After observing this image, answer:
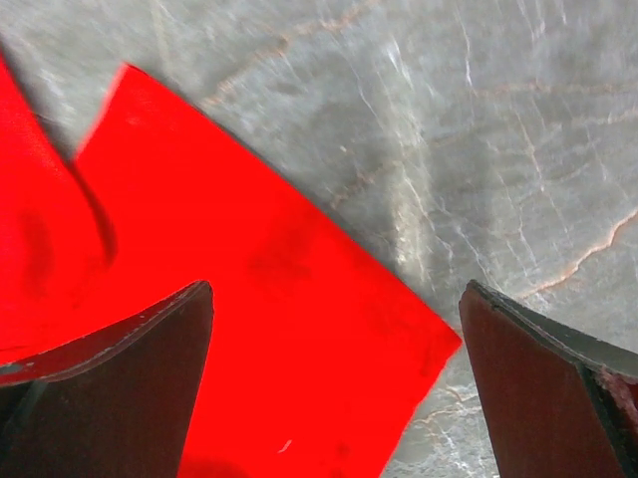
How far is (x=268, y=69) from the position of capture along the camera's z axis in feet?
0.52

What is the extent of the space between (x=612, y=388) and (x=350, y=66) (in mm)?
131

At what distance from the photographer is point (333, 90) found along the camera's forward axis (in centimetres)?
15.8

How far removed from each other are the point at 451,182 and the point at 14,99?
164mm

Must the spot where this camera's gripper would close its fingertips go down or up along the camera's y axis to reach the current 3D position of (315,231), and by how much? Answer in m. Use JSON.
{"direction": "up", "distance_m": 0.020}

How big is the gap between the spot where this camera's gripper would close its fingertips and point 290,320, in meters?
0.03

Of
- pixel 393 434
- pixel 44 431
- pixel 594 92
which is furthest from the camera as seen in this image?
pixel 393 434

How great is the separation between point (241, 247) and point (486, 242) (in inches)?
3.70

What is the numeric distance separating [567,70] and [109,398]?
0.17 meters

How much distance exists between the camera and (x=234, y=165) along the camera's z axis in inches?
6.38

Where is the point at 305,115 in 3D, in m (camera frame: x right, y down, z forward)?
(-0.005, -0.046, 0.160)

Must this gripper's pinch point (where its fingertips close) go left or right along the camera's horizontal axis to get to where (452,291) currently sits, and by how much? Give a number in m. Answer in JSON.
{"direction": "right", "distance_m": 0.046}

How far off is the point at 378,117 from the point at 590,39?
0.08 m

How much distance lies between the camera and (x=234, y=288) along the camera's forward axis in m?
0.17

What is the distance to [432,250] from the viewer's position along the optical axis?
164 millimetres

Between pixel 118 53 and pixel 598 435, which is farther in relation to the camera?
pixel 118 53

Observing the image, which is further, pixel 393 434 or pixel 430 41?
pixel 393 434

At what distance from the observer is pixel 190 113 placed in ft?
0.53

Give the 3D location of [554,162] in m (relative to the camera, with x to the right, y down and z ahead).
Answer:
(0.089, -0.029, 0.157)

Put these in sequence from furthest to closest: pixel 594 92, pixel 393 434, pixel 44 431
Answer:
pixel 393 434 → pixel 594 92 → pixel 44 431

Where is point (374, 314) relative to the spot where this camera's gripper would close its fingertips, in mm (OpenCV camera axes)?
(16, 12, 18)

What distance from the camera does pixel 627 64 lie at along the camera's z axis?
0.495 feet

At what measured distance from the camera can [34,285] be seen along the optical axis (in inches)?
6.63

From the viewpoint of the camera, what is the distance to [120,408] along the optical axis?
88mm

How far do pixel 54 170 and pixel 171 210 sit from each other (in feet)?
0.15

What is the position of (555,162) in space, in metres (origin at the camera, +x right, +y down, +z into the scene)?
(0.089, -0.029, 0.157)

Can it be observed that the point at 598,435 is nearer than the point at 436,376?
Yes
